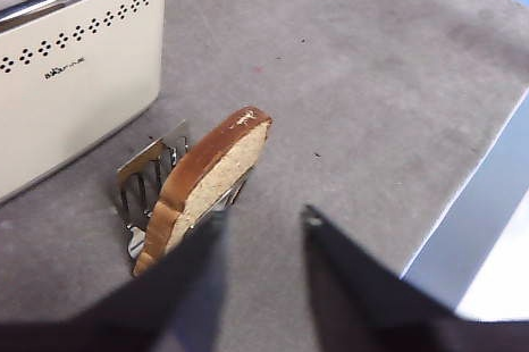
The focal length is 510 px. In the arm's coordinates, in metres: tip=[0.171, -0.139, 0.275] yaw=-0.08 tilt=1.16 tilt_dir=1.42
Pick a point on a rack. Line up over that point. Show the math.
Rack: at (148, 169)
Going straight down, the gripper lands: below the picture
Error right in the picture: about -0.067 m
Error up in the picture: about 0.224 m
Picture right, in the arm's axes = (cos(yaw), sin(yaw)) = (cos(-0.08), sin(-0.08)) = (0.997, -0.080)
Picture up, in the arm's axes = (-sin(yaw), cos(yaw)) = (0.080, 0.997)
Move = error right * picture right + error up * picture up = -0.067 * (0.997, -0.080) + 0.224 * (0.080, 0.997) = (-0.049, 0.229) m
Goal = tip + move = (0.171, -0.139) + (-0.049, 0.229) = (0.122, 0.090) m
Distance to move = sqrt((-0.049)^2 + 0.229^2) = 0.234 m
Lined up to begin with (within 0.02 m)? 0.234 >= 0.02, so no
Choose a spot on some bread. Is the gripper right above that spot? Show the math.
Bread: at (218, 169)
Going straight down, the gripper lands: below the picture
Error right in the picture: about -0.008 m
Error up in the picture: about 0.134 m
Picture right, in the arm's axes = (cos(yaw), sin(yaw)) = (cos(-0.08), sin(-0.08)) = (0.997, -0.080)
Picture up, in the arm's axes = (-sin(yaw), cos(yaw)) = (0.080, 0.997)
Move = error right * picture right + error up * picture up = -0.008 * (0.997, -0.080) + 0.134 * (0.080, 0.997) = (0.003, 0.134) m
Goal = tip + move = (0.171, -0.139) + (0.003, 0.134) = (0.174, -0.005) m
Distance to move = sqrt(0.003^2 + 0.134^2) = 0.134 m
Lined up (within 0.02 m)? 0.134 >= 0.02, so no
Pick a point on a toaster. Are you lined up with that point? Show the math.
Toaster: at (21, 51)
Going straight down, the gripper lands: below the picture
Error right in the picture: about -0.138 m
Error up in the picture: about 0.188 m
Picture right, in the arm's axes = (cos(yaw), sin(yaw)) = (cos(-0.08), sin(-0.08)) = (0.997, -0.080)
Picture up, in the arm's axes = (-sin(yaw), cos(yaw)) = (0.080, 0.997)
Move = error right * picture right + error up * picture up = -0.138 * (0.997, -0.080) + 0.188 * (0.080, 0.997) = (-0.123, 0.198) m
Goal = tip + move = (0.171, -0.139) + (-0.123, 0.198) = (0.048, 0.059) m
Distance to move = sqrt((-0.123)^2 + 0.198^2) = 0.233 m
Lined up (within 0.02 m)? 0.233 >= 0.02, so no
